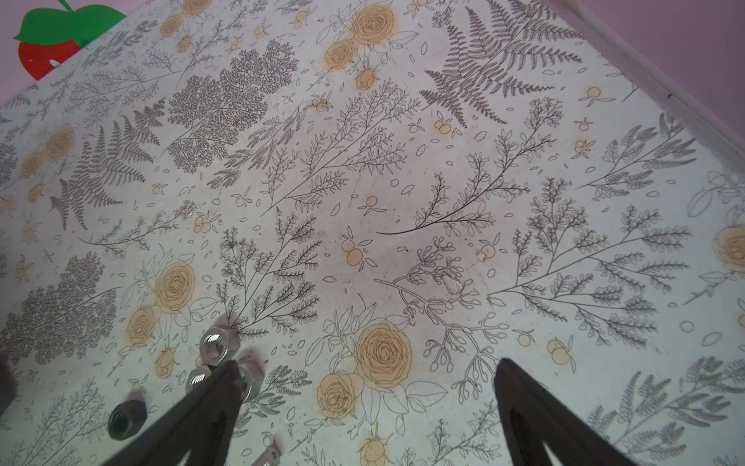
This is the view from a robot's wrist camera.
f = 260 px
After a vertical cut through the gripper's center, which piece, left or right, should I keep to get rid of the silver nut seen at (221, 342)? right
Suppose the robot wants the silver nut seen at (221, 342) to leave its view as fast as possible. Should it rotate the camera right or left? right
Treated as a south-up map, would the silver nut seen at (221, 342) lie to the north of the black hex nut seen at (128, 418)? no
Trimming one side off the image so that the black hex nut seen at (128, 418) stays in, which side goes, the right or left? right
